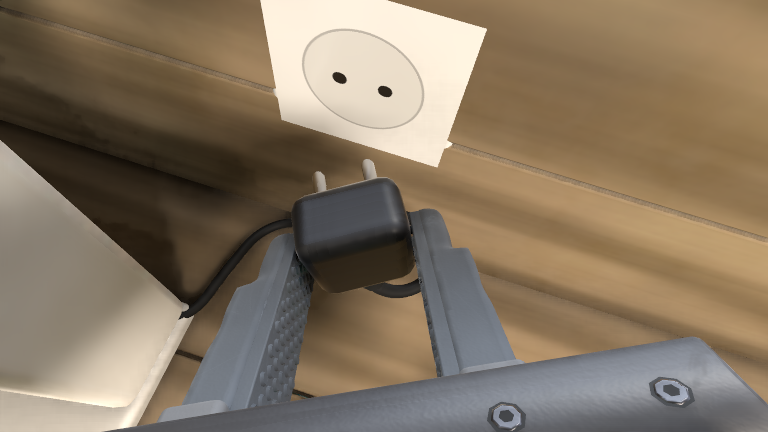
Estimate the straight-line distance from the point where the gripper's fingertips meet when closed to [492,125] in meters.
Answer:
0.071

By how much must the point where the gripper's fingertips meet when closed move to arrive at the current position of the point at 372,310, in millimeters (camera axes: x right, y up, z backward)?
(1, -49, -122)

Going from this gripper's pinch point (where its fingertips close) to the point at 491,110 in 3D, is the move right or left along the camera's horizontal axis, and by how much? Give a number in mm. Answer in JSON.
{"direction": "right", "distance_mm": 49}

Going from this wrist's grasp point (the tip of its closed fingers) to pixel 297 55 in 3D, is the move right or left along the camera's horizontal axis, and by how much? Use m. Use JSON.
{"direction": "left", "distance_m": 0.025}

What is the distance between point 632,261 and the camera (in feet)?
0.736

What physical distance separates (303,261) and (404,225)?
0.032 metres

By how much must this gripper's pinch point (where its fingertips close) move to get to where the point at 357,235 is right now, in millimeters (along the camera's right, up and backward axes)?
(1, 5, 24)

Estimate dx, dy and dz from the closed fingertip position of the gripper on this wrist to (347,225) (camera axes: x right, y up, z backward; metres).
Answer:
(-0.003, 0.008, 0.022)

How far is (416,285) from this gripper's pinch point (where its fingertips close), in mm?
56

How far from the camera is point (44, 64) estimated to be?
0.758ft

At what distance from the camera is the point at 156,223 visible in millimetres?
287

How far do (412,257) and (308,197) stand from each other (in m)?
0.041

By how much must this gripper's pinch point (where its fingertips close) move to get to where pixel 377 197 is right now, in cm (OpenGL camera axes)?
(0.6, 1.6, 1.9)

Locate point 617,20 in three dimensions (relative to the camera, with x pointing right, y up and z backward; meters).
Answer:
(0.065, 0.055, -0.122)

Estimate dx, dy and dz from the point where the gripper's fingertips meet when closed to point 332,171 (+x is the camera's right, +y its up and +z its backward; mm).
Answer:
(-20, 35, -85)

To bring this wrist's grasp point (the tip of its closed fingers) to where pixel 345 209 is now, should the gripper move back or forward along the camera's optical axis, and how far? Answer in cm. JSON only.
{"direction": "back", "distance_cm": 2.0}

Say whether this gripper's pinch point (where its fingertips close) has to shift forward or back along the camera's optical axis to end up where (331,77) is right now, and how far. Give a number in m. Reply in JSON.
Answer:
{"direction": "forward", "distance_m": 0.023}

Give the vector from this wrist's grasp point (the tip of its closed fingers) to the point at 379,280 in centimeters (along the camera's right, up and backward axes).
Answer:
(0.7, -1.2, -0.2)

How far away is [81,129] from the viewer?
0.285 metres

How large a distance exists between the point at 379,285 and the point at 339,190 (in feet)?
0.174
